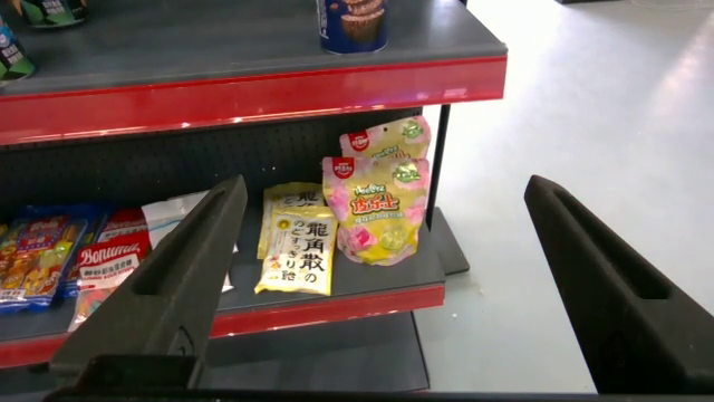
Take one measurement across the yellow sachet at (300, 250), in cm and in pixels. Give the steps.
True size: about 12.3 cm
Edge pixels: (268, 247), (333, 254)
Size in pixels = sqrt((333 - 268)^2 + (254 - 247)^2) = 65 px
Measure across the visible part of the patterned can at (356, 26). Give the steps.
True size: about 6.2 cm
Edge pixels: (319, 26), (386, 26)
Size in pixels = 386 - 319 = 67 px
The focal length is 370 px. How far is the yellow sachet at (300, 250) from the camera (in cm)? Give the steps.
Distance = focal length * true size / size in pixels = 370 * 12.3 / 65 = 70.0 cm
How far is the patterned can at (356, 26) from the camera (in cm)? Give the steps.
Distance = focal length * true size / size in pixels = 370 * 6.2 / 67 = 34.2 cm
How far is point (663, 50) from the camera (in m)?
2.276
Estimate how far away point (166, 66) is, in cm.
33.8
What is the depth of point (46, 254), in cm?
68.3
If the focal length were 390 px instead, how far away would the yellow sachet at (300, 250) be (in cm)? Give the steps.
Distance = focal length * true size / size in pixels = 390 * 12.3 / 65 = 73.8 cm
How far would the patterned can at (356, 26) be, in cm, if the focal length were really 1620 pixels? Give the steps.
Distance = focal length * true size / size in pixels = 1620 * 6.2 / 67 = 149.9 cm
